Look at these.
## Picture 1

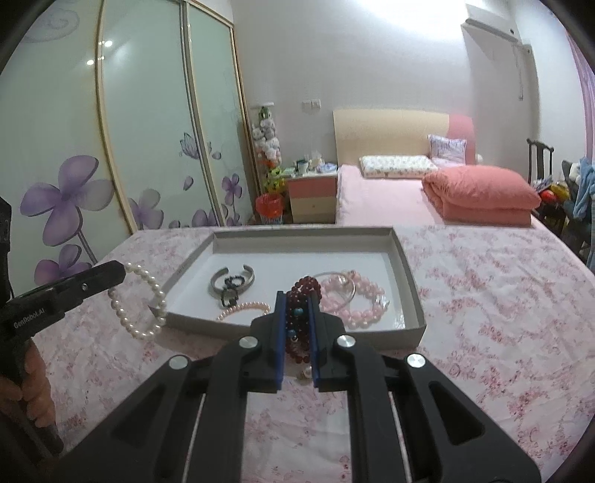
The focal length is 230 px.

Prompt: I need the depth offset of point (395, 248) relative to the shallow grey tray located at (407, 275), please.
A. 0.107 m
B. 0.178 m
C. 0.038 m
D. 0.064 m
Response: D. 0.064 m

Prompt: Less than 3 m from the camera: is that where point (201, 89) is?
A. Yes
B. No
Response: A. Yes

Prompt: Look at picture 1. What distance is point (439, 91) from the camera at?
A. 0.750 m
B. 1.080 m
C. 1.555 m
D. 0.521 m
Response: C. 1.555 m

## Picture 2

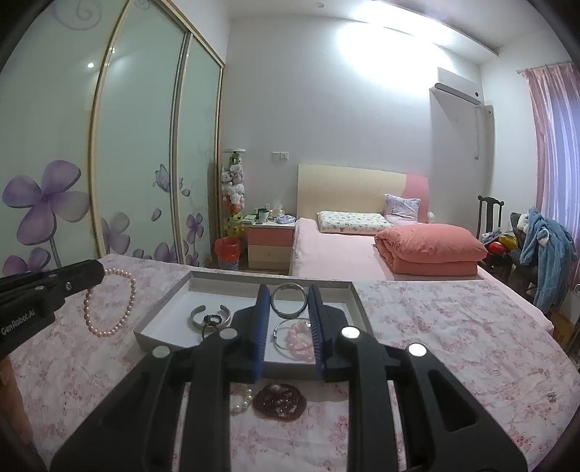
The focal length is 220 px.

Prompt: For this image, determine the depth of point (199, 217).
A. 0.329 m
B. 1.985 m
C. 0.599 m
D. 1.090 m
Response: B. 1.985 m

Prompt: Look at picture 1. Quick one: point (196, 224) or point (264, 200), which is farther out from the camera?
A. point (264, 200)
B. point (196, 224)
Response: A. point (264, 200)

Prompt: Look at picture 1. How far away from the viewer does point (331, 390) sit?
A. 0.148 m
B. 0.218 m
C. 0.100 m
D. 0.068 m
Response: D. 0.068 m

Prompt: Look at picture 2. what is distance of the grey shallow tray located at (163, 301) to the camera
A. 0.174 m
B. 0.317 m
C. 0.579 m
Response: B. 0.317 m

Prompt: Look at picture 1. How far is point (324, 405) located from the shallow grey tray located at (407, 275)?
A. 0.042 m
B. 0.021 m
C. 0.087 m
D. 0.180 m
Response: D. 0.180 m

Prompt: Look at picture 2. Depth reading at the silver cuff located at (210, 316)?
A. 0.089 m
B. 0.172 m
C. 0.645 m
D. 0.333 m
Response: D. 0.333 m

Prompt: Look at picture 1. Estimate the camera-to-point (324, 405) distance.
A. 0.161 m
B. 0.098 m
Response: A. 0.161 m

